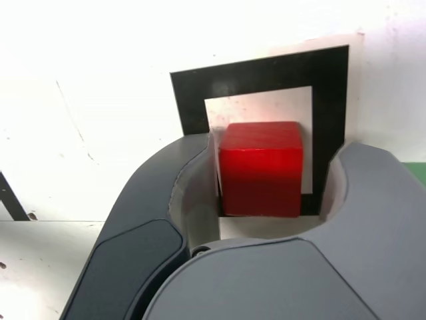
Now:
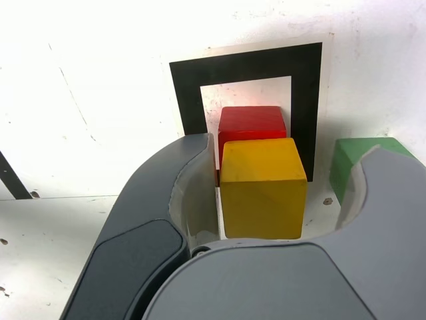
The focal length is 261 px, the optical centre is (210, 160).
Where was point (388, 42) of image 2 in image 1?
out of view
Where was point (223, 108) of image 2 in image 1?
[230, 124]
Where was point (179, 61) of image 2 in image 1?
[181, 71]
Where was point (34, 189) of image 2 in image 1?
[32, 210]
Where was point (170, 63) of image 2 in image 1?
[171, 73]
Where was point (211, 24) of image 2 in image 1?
[216, 28]
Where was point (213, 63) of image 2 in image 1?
[220, 73]
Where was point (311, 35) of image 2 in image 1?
[336, 36]
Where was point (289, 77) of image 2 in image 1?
[310, 88]
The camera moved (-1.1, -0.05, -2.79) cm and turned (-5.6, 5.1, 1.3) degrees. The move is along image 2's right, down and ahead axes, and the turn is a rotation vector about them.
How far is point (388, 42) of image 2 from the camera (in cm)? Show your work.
Same point in image 1: out of view, so can't triangulate
Depth by eye ~ 15.5 cm
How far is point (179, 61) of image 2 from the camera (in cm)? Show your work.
Same point in image 1: (181, 71)
Lens distortion: small
Without the rotation = (181, 71) rotated by (5.6, -5.1, -1.3) degrees = (153, 41)
Parallax in x = 153 - 179 = -26 px
Pixels from centre = 153 - 210 = -57 px
Depth = (focal length * move right - pixels from centre * move ahead) / parallax = (261 * (-1.1) - (-57) * (-2.79)) / (-26) = (-287.1 - 159.03) / (-26) = -446.13 / (-26) = 17.2 cm
